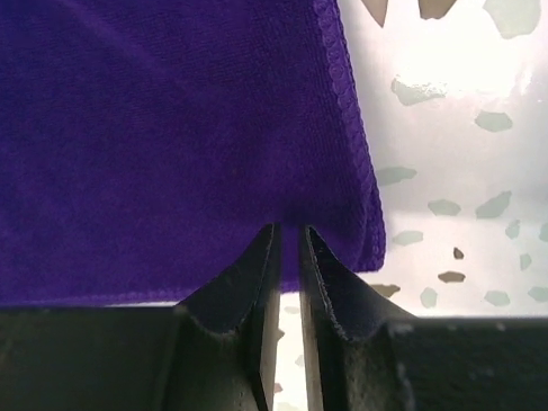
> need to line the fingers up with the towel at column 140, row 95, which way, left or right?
left
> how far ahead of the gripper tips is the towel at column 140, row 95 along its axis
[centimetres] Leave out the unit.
3.6
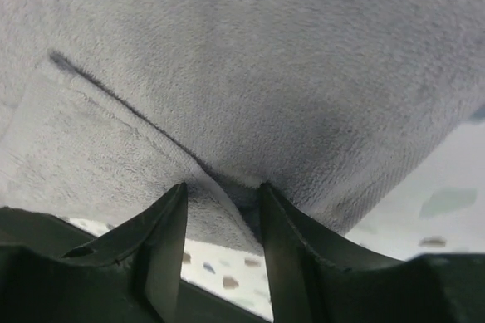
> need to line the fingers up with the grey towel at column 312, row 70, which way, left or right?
right
